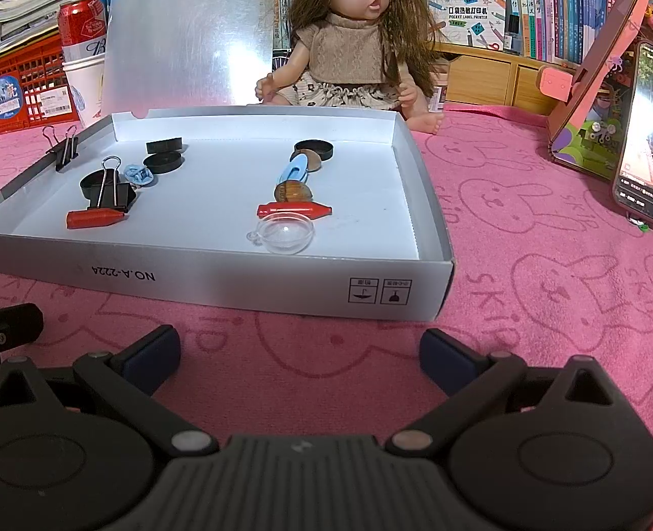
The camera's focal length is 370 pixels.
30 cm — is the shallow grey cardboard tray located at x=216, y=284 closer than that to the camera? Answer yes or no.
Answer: yes
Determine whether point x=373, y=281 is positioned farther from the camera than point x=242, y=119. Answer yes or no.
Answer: no
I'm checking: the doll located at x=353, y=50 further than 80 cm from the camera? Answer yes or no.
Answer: no
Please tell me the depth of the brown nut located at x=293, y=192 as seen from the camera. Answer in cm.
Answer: 23.6 cm
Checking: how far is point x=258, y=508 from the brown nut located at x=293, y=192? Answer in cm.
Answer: 20.9 cm
